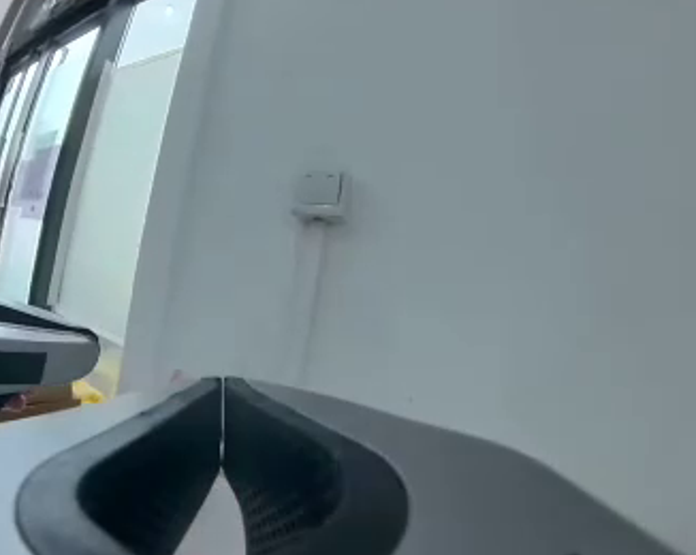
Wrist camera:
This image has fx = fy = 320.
Prompt: How far away does pixel x=50, y=299 sit from the point where this was shot (mm)? Answer in JSON.
Response: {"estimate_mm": 1097}

Prompt: How far away does pixel x=502, y=39 sit from the point where this was shot (mm)? Answer in JSON.
Response: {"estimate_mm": 496}

Prompt: How far away does pixel x=502, y=248 sit from the point where this was shot (mm)? Answer in JSON.
Response: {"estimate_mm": 492}

Prompt: How far away does pixel x=485, y=312 sit from the point where this was shot (mm)? Answer in JSON.
Response: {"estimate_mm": 491}

Prompt: How far away does pixel x=434, y=148 sit from the point where this was shot (mm)? Answer in JSON.
Response: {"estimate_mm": 514}

